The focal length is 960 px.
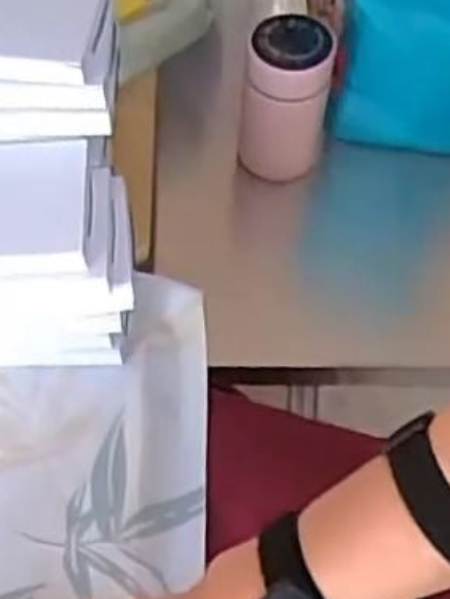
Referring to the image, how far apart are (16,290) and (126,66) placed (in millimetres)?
288

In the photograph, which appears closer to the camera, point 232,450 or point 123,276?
point 123,276

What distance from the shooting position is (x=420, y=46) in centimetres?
76.7

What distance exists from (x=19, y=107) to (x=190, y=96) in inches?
14.46

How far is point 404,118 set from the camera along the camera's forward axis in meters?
0.824

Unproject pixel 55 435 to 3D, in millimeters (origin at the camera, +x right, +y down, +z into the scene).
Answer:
(-112, 90, 624)

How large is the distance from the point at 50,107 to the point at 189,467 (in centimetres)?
24.5

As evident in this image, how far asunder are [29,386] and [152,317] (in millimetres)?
96

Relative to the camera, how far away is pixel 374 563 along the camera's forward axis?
409 millimetres

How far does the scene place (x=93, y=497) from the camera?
1.964ft

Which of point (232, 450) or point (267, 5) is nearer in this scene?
point (232, 450)

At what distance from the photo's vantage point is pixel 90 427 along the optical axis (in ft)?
2.057

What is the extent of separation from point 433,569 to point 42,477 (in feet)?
0.928

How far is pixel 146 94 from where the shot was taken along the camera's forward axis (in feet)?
2.570

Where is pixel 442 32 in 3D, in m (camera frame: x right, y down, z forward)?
(0.162, -0.201, 0.751)

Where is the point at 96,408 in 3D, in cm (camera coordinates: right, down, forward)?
(-8.6, 7.3, 63.4)

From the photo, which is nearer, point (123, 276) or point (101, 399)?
point (123, 276)

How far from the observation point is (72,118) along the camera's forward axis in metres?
0.580

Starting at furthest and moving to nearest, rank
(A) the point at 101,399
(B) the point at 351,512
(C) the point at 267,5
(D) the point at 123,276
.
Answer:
(C) the point at 267,5
(A) the point at 101,399
(D) the point at 123,276
(B) the point at 351,512

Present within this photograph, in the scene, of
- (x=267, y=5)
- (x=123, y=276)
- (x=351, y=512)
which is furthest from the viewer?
(x=267, y=5)

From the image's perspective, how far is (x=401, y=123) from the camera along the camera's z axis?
0.828 m

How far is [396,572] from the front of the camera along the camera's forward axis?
41.0 centimetres
